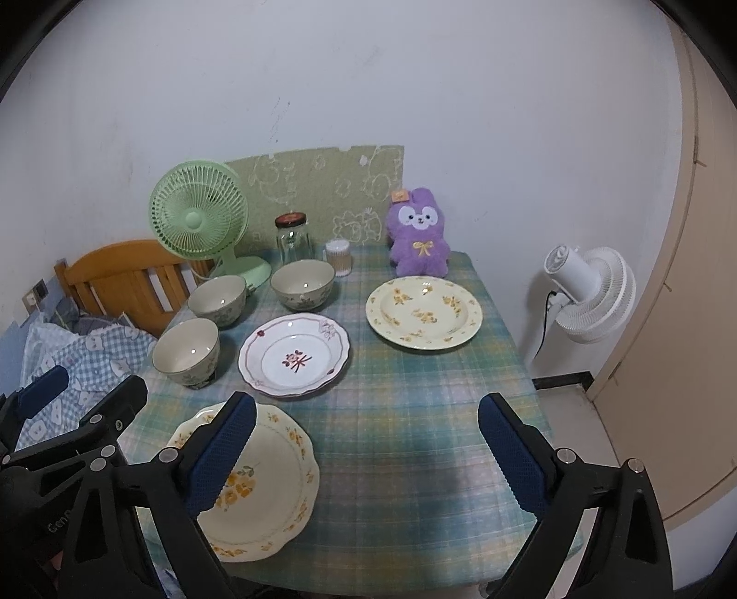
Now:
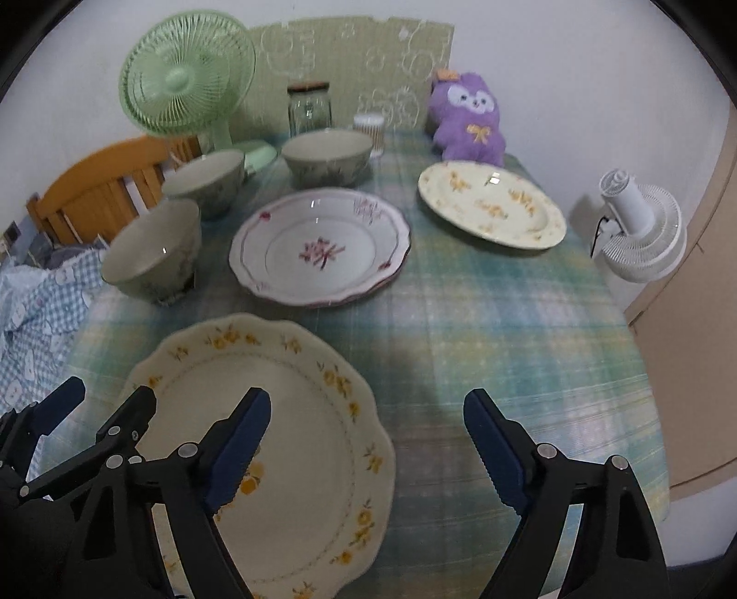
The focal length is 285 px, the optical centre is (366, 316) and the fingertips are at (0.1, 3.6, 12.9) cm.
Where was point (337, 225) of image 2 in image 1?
[307, 340]
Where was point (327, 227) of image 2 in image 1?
[301, 342]
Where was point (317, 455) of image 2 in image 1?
[283, 476]
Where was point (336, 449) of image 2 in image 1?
[293, 473]
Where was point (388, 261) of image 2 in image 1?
[332, 369]
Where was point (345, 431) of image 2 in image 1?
[299, 463]
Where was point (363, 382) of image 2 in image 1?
[308, 439]
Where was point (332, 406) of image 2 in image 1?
[293, 450]
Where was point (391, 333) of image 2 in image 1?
[334, 413]
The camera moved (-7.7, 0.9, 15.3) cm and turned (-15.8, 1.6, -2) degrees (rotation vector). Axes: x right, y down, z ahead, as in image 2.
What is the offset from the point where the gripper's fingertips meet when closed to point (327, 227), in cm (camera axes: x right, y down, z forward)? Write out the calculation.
Match in image 1: (301, 342)
Lens distortion: small
Corrected for the turn = (301, 342) rotated by (15.8, -1.6, 2) degrees = (292, 260)
Parallax in x = 292 − 327 = -35 px
Pixels from centre = 292 − 366 = -74 px
Depth = (focal length × move right − pixels from centre × move ahead) / parallax = (285 × (-7.7) − (-74) × 15.3) / (-35) = (-2194.5 − (-1132.2)) / (-35) = -1062.3 / (-35) = 30.4 cm
Right of the camera ≈ -4.4 cm
Down from the camera ≈ -9.9 cm
From the fingertips = (right, down, depth) − fingertips = (-4.4, -9.9, 30.4) − (0.1, 3.6, 12.9) = (-4.5, -13.5, 17.5) cm
Between the fingers? no
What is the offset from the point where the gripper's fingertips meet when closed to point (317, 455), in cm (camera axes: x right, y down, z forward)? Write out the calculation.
Match in image 1: (283, 476)
Lens distortion: too large to triangulate
Estimated depth ≈ 16.5 cm
Right of the camera ≈ -3.2 cm
Down from the camera ≈ 8.9 cm
From the fingertips = (right, down, depth) − fingertips = (-3.2, 8.9, 16.5) − (0.1, 3.6, 12.9) = (-3.3, 5.3, 3.6) cm
Between the fingers? no
